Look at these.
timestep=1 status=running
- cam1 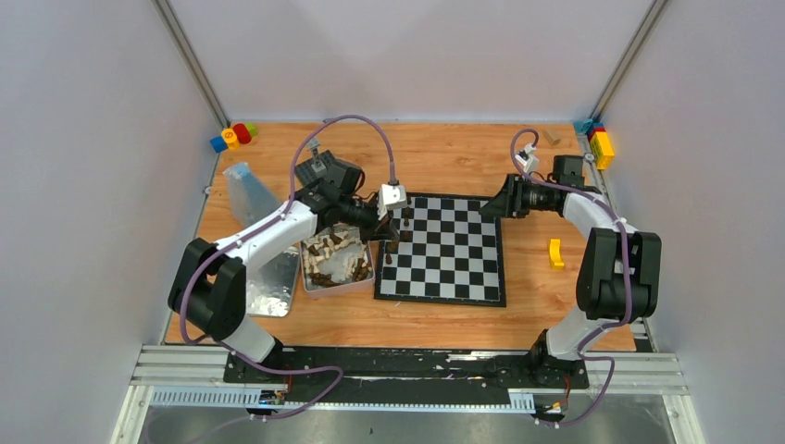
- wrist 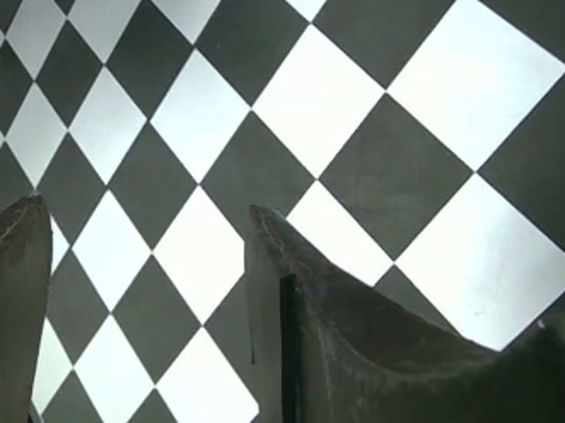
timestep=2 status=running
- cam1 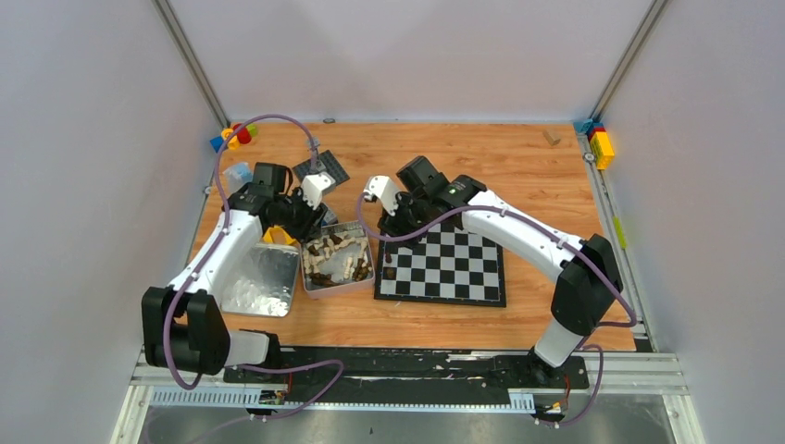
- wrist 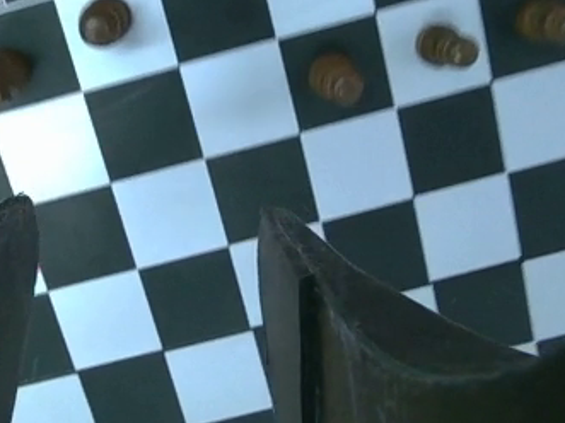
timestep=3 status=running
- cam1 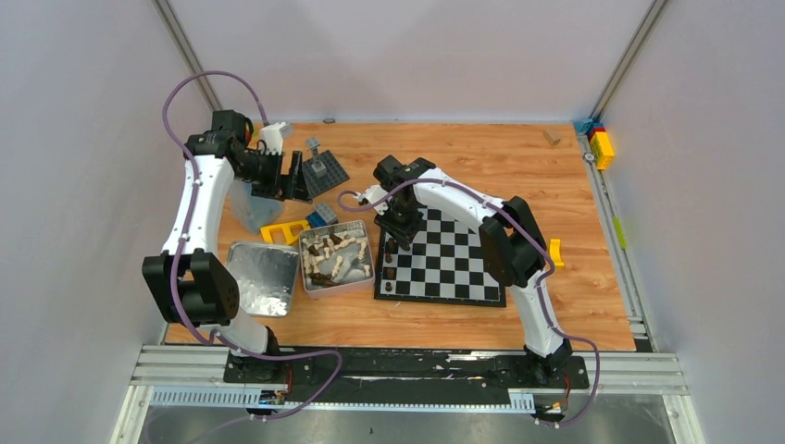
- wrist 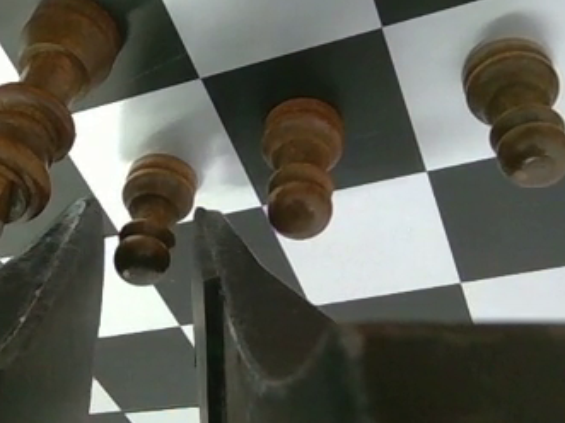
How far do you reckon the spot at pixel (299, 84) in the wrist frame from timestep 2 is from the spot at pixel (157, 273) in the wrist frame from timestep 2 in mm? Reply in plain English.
From the spot at pixel (299, 84) in the wrist frame from timestep 2 to the spot at pixel (157, 273) in the wrist frame from timestep 2 it is 89 mm.
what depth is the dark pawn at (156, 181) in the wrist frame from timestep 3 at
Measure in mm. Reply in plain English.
From where the picture was taken, the dark pawn at (156, 181) in the wrist frame from timestep 3 is about 149 mm away.
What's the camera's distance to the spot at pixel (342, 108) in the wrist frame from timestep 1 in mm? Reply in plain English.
The spot at pixel (342, 108) in the wrist frame from timestep 1 is at a depth of 229 mm.
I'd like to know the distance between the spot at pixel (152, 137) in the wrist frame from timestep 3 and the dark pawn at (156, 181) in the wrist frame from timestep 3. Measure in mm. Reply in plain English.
In the real scene, the spot at pixel (152, 137) in the wrist frame from timestep 3 and the dark pawn at (156, 181) in the wrist frame from timestep 3 are separated by 10 mm, point to point.
